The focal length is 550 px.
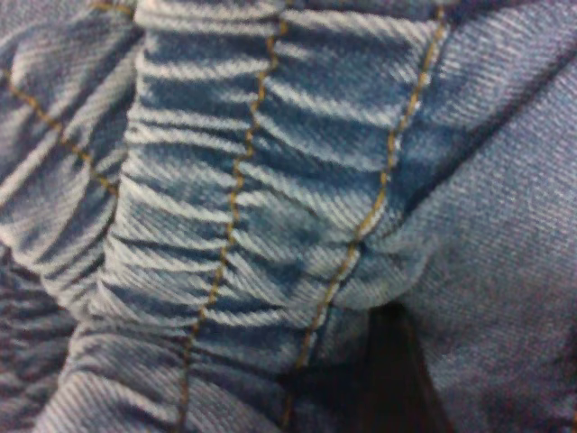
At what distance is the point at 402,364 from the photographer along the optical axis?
0.098m

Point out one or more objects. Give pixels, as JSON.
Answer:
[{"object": "waistband", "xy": [271, 180]}]

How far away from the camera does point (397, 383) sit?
9.2cm

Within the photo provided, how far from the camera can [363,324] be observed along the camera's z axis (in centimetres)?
11.3

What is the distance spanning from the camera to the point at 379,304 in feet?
0.362

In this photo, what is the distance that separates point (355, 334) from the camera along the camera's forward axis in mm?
113
